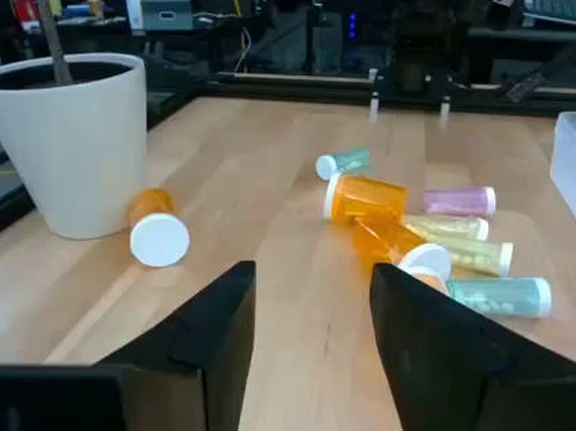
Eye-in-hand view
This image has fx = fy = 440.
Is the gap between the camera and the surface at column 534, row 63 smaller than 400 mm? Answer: no
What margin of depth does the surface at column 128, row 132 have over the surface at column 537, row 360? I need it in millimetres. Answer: The surface at column 128, row 132 sits 301 mm further back.
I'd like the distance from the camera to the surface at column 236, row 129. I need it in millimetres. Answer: Approximately 631 mm.
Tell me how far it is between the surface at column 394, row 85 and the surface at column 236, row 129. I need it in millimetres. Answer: Close to 271 mm.
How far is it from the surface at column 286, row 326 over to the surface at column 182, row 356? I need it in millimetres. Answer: Straight line: 242 mm.
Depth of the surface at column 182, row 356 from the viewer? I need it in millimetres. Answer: Approximately 62 mm.
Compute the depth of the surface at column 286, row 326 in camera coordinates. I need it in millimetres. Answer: The depth is 297 mm.
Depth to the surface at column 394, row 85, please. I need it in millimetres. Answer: Somewhere near 704 mm.
